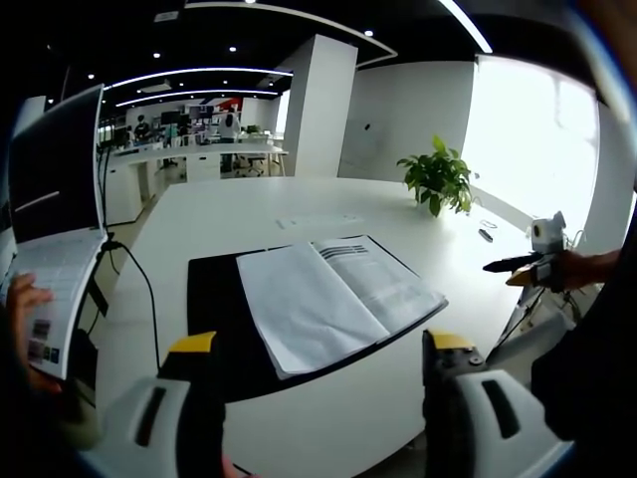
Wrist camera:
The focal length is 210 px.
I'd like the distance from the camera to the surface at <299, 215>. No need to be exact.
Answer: ~69 centimetres
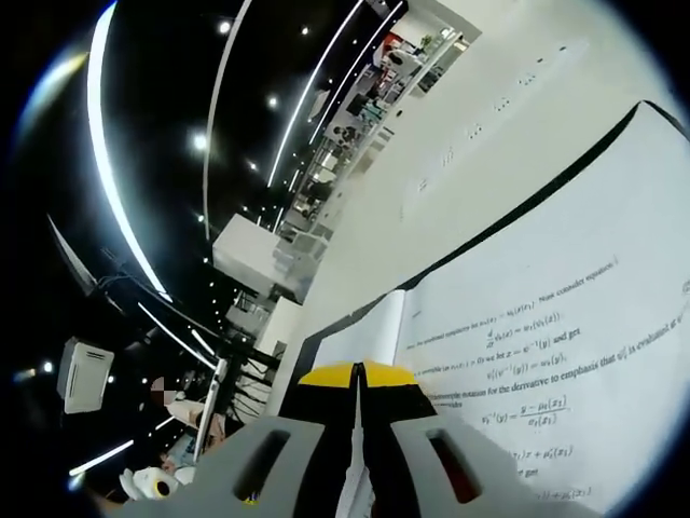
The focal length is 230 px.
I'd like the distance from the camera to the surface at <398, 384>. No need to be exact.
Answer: ~8 centimetres
